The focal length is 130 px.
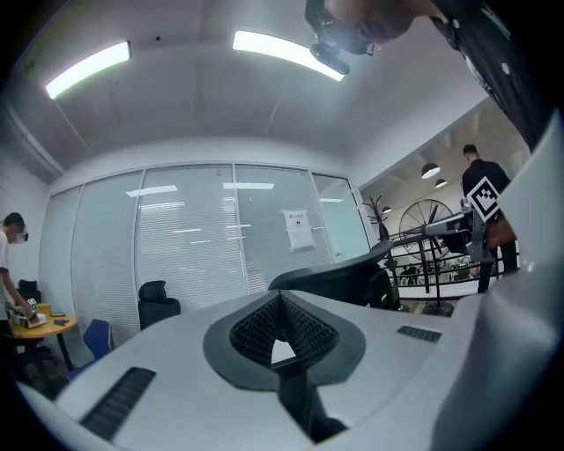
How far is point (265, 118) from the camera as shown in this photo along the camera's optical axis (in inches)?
71.53

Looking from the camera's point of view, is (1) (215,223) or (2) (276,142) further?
(2) (276,142)

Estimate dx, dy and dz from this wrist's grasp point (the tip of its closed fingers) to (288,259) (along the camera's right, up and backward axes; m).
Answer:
(0.068, -0.305, -1.267)

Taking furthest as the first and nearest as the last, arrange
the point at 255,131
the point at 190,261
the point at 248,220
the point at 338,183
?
1. the point at 338,183
2. the point at 255,131
3. the point at 248,220
4. the point at 190,261

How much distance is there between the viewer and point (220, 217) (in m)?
1.22

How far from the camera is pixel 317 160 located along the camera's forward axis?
200.7 centimetres

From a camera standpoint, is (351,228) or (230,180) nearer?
(230,180)

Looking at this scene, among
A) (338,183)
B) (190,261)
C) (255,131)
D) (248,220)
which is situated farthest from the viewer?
(338,183)

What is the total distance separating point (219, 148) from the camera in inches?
55.86

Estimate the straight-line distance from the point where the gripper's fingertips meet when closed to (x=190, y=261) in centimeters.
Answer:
122.7

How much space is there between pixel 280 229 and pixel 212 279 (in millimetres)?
835

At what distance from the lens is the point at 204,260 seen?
3.474 feet

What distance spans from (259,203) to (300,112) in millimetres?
1716

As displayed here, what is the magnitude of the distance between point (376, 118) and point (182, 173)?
9.965 ft

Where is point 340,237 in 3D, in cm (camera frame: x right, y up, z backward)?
(83.5, -16.7, -177.7)

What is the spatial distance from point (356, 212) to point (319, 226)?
93.7 cm

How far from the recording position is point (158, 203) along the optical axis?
100.4 cm

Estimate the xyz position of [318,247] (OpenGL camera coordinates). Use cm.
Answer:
(45.4, -26.3, -157.6)

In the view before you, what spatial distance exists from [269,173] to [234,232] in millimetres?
847

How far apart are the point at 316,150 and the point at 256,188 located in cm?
142.2

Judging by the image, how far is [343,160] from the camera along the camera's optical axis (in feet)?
7.64

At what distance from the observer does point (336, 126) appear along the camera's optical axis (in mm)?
2076

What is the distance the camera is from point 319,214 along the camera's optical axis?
1730mm

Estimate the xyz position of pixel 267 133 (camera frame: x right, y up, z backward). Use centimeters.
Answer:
(-21.1, 140.1, -177.0)

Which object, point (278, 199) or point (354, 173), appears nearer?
point (278, 199)

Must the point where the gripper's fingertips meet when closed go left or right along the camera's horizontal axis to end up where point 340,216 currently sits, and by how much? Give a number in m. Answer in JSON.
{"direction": "right", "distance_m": 0.884}

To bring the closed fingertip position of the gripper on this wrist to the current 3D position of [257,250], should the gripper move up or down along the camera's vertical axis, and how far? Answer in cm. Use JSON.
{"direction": "down", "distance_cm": 19.2}
